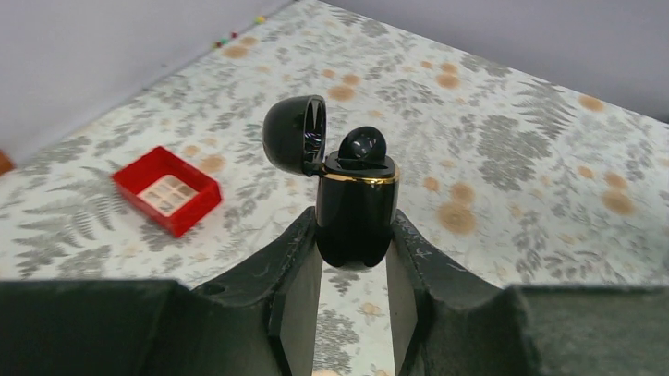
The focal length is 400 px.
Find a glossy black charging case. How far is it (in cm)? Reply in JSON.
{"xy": [356, 204], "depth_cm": 10.1}
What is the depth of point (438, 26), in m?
0.760
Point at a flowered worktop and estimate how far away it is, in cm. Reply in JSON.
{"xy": [520, 145], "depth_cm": 56.4}
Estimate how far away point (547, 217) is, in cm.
47.7
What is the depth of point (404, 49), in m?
0.715
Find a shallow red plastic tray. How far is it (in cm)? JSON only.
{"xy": [134, 171], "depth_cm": 43.8}
